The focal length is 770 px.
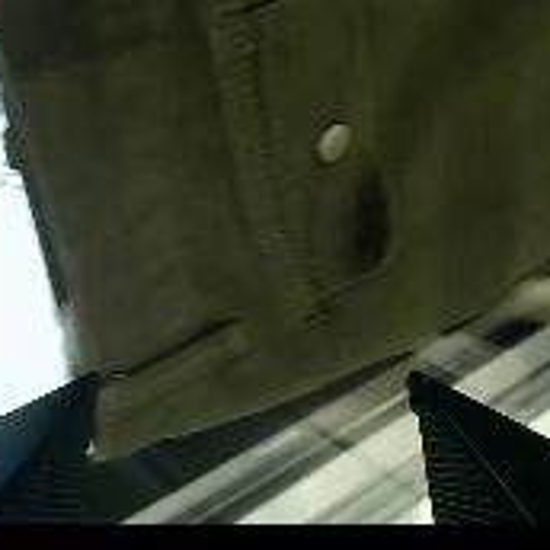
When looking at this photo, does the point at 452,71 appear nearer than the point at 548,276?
Yes

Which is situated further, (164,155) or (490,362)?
(490,362)

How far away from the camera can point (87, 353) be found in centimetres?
25.9

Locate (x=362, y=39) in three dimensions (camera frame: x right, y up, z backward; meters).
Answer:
(0.033, 0.089, -0.292)

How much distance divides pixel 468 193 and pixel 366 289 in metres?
0.07

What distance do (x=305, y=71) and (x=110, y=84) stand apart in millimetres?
73

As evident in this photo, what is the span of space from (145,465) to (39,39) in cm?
17.6

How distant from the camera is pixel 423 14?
306 mm

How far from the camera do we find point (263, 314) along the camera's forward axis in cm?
29.4

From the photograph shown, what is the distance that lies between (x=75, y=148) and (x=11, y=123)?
21 mm

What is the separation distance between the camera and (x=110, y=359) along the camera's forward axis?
0.26m

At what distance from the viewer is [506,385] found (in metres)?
0.45

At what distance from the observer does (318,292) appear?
304mm

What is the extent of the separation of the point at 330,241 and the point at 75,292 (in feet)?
0.34

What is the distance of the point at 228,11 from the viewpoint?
0.25 meters

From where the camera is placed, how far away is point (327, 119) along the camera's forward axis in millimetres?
291

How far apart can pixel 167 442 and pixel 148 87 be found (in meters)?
0.15

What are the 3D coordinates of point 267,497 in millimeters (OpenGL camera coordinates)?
(-4, -104, -360)

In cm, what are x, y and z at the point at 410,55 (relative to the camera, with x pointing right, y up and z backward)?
(5.4, 8.7, -30.8)

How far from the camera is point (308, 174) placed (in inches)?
11.45
